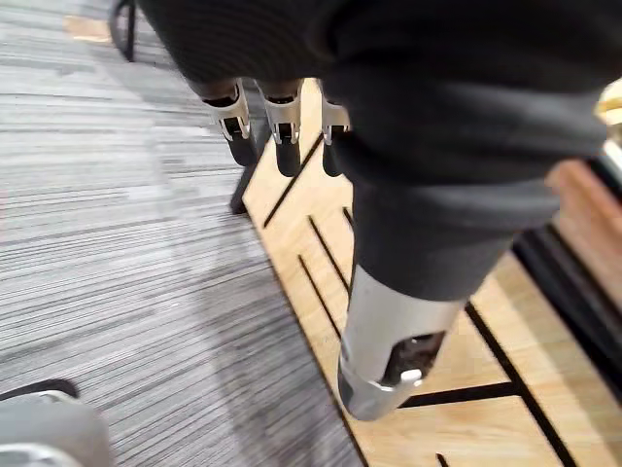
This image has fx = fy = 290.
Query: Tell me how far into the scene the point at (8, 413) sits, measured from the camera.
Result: 0.251 m
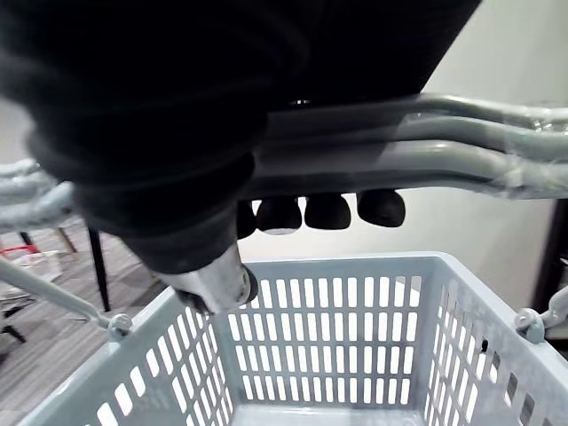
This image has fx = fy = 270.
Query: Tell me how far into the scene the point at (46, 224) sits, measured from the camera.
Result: 0.083 m
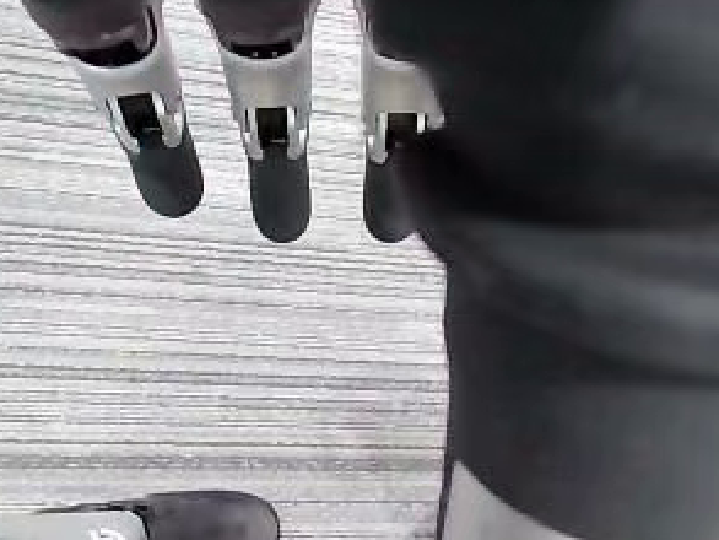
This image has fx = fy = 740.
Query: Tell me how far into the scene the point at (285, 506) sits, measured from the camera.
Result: 0.562 m
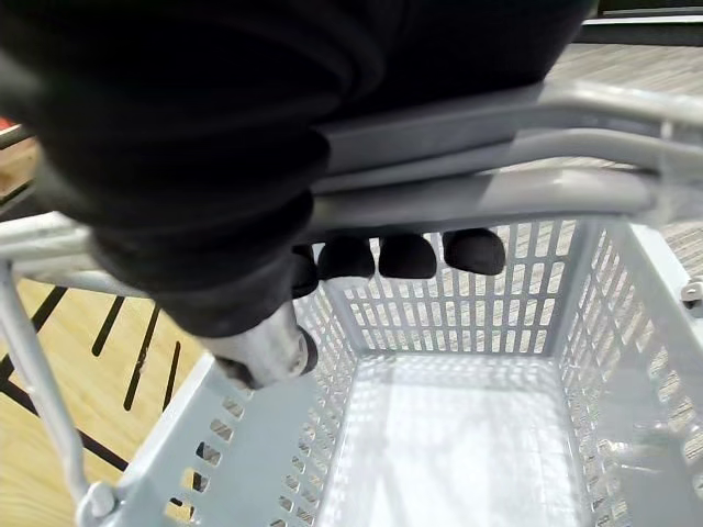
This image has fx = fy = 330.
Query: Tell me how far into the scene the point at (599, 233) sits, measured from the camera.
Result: 0.224 m
